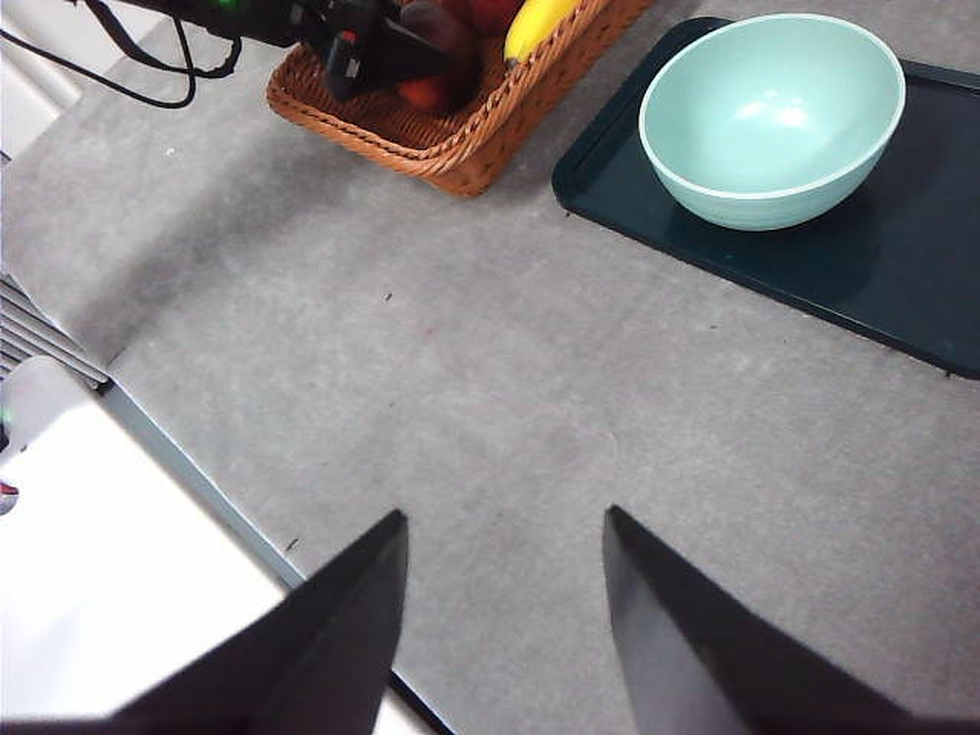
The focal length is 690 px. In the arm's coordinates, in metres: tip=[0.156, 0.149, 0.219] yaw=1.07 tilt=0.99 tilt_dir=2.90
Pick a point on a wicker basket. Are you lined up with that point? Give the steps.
Wicker basket: at (461, 152)
Where the gripper would land if lowered straight down: (678, 690)
Gap right in the image ≈ -0.073 m
Gap up in the image ≈ 0.270 m
Image right, in the arm's axes = (cos(yaw), sin(yaw)) = (cos(1.07), sin(1.07)) = (0.480, 0.877)
Image up, in the arm's axes = (-sin(yaw), cos(yaw)) = (-0.877, 0.480)
Move = gap right × image right + gap up × image up = -0.073 × (0.480, 0.877) + 0.270 × (-0.877, 0.480) = (-0.272, 0.066) m
Goal = tip + move = (0.156, 0.149) + (-0.272, 0.066) = (-0.116, 0.215) m
Length of the move = √((-0.272)² + 0.066²) = 0.280 m
Lined up (within 0.02 m)? 0.280 ≥ 0.02, so no
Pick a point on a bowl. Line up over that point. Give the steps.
Bowl: at (767, 121)
Where the gripper would land if lowered straight down: (678, 690)
Gap right in the image ≈ 0.091 m
Gap up in the image ≈ 0.284 m
Image right, in the arm's axes = (cos(yaw), sin(yaw)) = (cos(1.07), sin(1.07)) = (0.480, 0.877)
Image up, in the arm's axes = (-sin(yaw), cos(yaw)) = (-0.877, 0.480)
Move = gap right × image right + gap up × image up = 0.091 × (0.480, 0.877) + 0.284 × (-0.877, 0.480) = (-0.205, 0.216) m
Goal = tip + move = (0.156, 0.149) + (-0.205, 0.216) = (-0.049, 0.365) m
Length of the move = √((-0.205)² + 0.216²) = 0.298 m
Already lined up (within 0.02 m)? 0.298 ≥ 0.02, so no
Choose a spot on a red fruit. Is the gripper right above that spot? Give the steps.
Red fruit: at (444, 92)
Where the gripper would land if lowered straight down: (678, 690)
Gap right in the image ≈ -0.097 m
Gap up in the image ≈ 0.363 m
Image right, in the arm's axes = (cos(yaw), sin(yaw)) = (cos(1.07), sin(1.07)) = (0.480, 0.877)
Image up, in the arm's axes = (-sin(yaw), cos(yaw)) = (-0.877, 0.480)
Move = gap right × image right + gap up × image up = -0.097 × (0.480, 0.877) + 0.363 × (-0.877, 0.480) = (-0.365, 0.089) m
Goal = tip + move = (0.156, 0.149) + (-0.365, 0.089) = (-0.209, 0.238) m
Length of the move = √((-0.365)² + 0.089²) = 0.376 m
Lined up (within 0.02 m)? 0.376 ≥ 0.02, so no
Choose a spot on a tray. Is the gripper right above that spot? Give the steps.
Tray: at (885, 267)
Where the gripper would land if lowered straight down: (678, 690)
Gap right in the image ≈ 0.125 m
Gap up in the image ≈ 0.180 m
Image right, in the arm's axes = (cos(yaw), sin(yaw)) = (cos(1.07), sin(1.07)) = (0.480, 0.877)
Image up, in the arm's axes = (-sin(yaw), cos(yaw)) = (-0.877, 0.480)
Move = gap right × image right + gap up × image up = 0.125 × (0.480, 0.877) + 0.180 × (-0.877, 0.480) = (-0.098, 0.196) m
Goal = tip + move = (0.156, 0.149) + (-0.098, 0.196) = (0.058, 0.345) m
Length of the move = √((-0.098)² + 0.196²) = 0.219 m
Lined up (within 0.02 m)? 0.219 ≥ 0.02, so no
